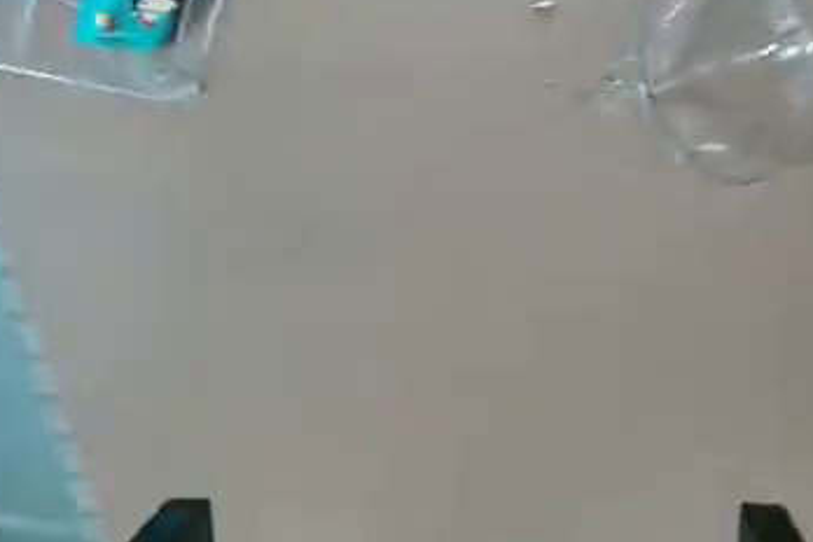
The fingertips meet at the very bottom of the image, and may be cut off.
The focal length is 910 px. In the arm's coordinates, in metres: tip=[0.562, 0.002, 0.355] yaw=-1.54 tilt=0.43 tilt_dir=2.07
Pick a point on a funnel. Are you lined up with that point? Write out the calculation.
Funnel: pixel (725, 68)
Spot straight below the gripper: (790, 117)
Gap right in the image ≈ -0.034 m
Gap up in the image ≈ 0.024 m
Image right, in the arm's axes = (cos(yaw), sin(yaw)) = (cos(-1.54), sin(-1.54)) = (0.031, -1.000)
Image up, in the arm's axes = (-sin(yaw), cos(yaw)) = (1.000, 0.031)
Move = gap right * image right + gap up * image up = -0.034 * (0.031, -1.000) + 0.024 * (1.000, 0.031) = (0.023, 0.035) m
New position = tip + move = (0.562, 0.002) + (0.023, 0.035) = (0.585, 0.037) m
Length of the move = sqrt(0.023^2 + 0.035^2) = 0.042 m
Lined up (within 0.02 m)? 0.042 >= 0.02, so no
